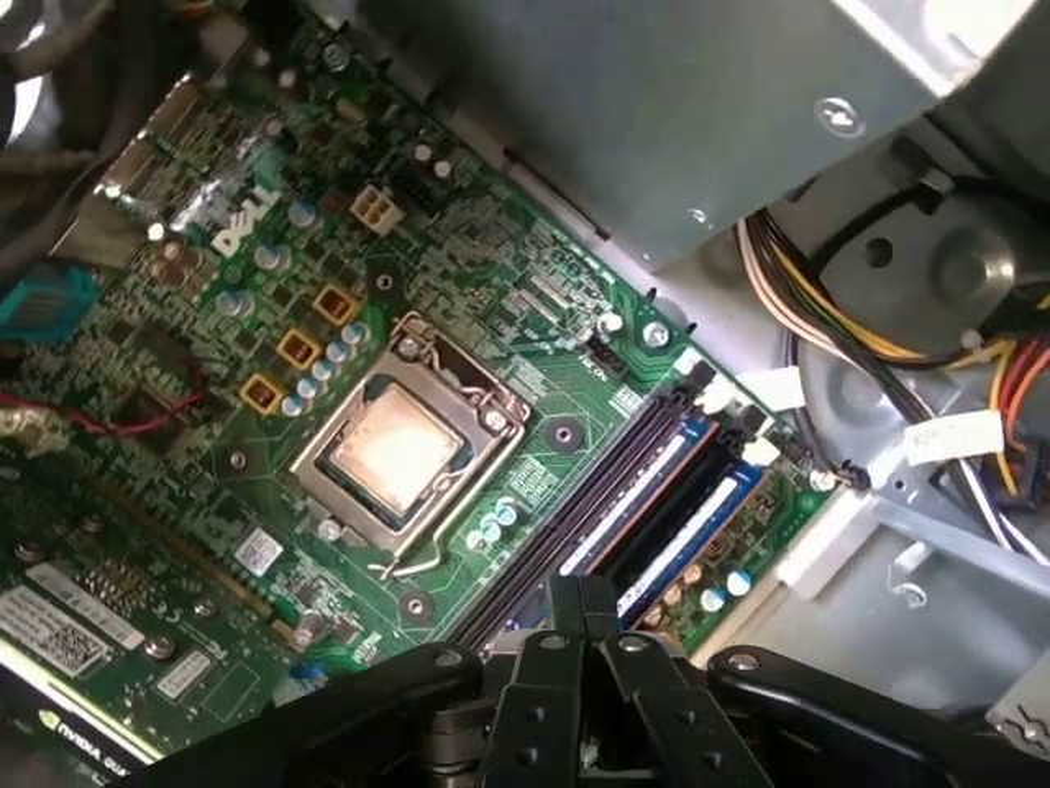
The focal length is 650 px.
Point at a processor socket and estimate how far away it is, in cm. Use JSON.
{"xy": [429, 426], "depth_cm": 20.4}
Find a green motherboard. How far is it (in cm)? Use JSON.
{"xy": [337, 261], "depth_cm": 20.5}
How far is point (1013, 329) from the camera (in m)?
0.18
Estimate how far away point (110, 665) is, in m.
0.15
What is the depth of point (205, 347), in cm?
20.7
